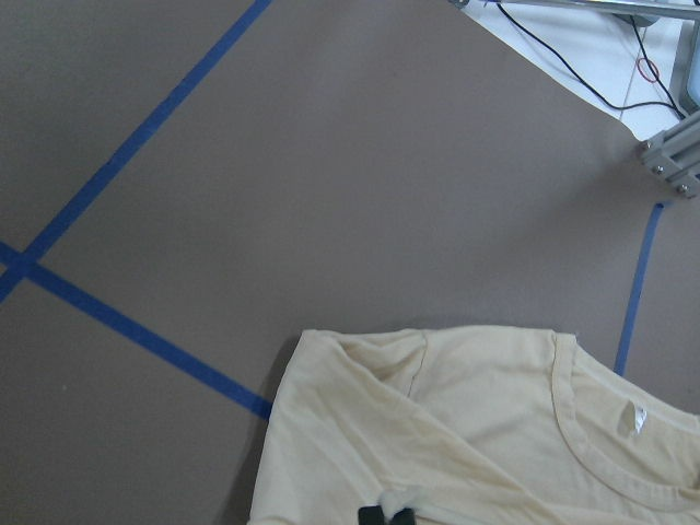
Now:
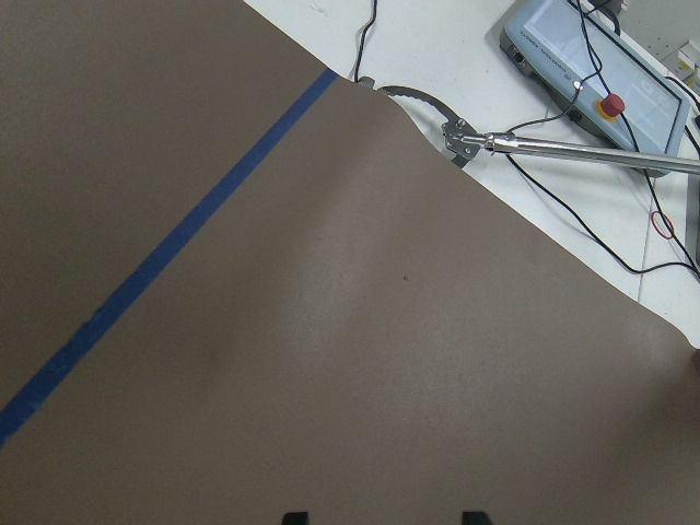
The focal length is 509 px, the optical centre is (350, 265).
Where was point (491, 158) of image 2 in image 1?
[484, 9]
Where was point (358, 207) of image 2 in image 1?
[358, 22]
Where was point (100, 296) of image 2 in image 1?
[181, 71]
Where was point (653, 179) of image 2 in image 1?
[644, 29]
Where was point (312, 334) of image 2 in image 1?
[325, 105]
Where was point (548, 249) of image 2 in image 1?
[515, 61]
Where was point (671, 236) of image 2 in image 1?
[655, 80]
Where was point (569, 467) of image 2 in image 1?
[518, 207]
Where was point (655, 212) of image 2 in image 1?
[642, 59]
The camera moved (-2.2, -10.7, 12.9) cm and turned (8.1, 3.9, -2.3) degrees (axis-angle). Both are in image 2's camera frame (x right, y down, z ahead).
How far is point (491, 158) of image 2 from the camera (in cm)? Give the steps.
Match in image 1: (484, 9)
Lens distortion: small
Corrected for the turn = (484, 9) rotated by (-8.1, -3.9, 2.3) degrees = (449, 101)
Disparity in y = 101 − 158 = -57 px
Pixels from centre = 101 − 265 = -164 px
Depth = (focal length × move down − pixels from centre × move ahead) ÷ disparity = (509 × (-10.7) − (-164) × 12.9) ÷ (-57) = (-5446.3 − (-2115.6)) ÷ (-57) = -3330.7 ÷ (-57) = 58.4 cm
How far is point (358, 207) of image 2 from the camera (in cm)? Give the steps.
Match in image 1: (358, 22)
Lens distortion: small
Corrected for the turn = (358, 22) rotated by (-8.1, -3.9, 2.3) degrees = (332, 105)
Disparity in y = 105 − 207 = -102 px
Pixels from centre = 105 − 265 = -160 px
Depth = (focal length × move down − pixels from centre × move ahead) ÷ disparity = (509 × (-10.7) − (-160) × 12.9) ÷ (-102) = (-5446.3 − (-2064)) ÷ (-102) = -3382.3 ÷ (-102) = 33.2 cm
